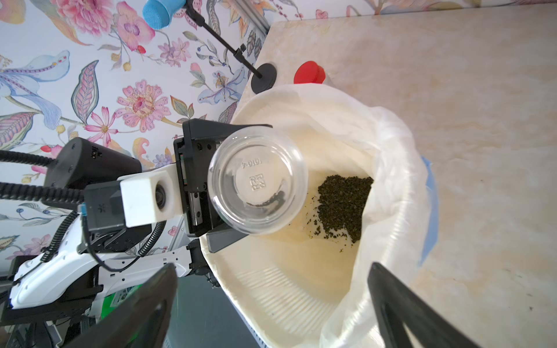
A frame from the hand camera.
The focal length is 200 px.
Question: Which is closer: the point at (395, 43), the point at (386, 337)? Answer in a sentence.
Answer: The point at (386, 337) sits closer.

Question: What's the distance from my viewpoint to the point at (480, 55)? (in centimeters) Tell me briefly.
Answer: About 37.3 cm from the camera.

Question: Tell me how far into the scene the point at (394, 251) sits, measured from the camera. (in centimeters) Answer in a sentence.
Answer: That's 15.1 cm.

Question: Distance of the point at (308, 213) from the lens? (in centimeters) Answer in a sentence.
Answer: The camera is 49.4 cm from the point at (308, 213).

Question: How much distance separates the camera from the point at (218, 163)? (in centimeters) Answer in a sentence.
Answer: I'd estimate 14.4 cm.

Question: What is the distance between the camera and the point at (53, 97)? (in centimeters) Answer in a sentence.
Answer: The depth is 49.5 cm.

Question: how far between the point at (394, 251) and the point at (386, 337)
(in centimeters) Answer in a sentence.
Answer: It comes to 8.3 cm.

